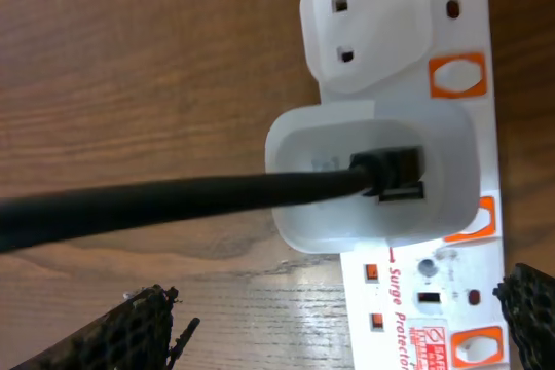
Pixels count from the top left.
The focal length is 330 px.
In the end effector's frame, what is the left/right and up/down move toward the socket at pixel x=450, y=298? right: 2.0 inches, then down: 1.0 inches
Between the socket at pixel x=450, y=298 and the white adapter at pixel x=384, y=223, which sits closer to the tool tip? the white adapter
